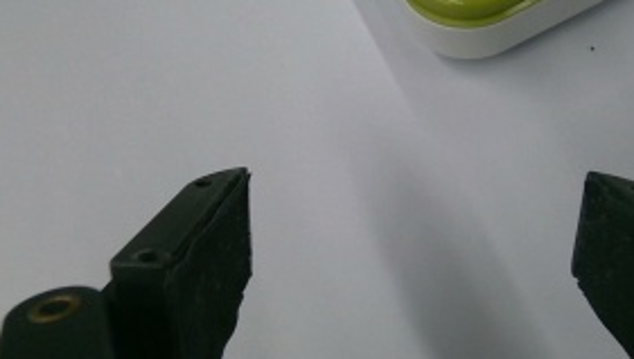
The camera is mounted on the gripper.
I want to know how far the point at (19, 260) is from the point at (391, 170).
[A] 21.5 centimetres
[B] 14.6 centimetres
B
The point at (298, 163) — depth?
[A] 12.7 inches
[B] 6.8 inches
B
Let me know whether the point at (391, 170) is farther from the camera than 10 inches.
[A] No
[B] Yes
A
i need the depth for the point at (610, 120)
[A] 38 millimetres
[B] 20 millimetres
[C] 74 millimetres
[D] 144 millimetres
D
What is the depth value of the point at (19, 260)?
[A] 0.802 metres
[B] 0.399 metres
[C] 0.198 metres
C
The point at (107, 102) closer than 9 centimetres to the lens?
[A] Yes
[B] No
B
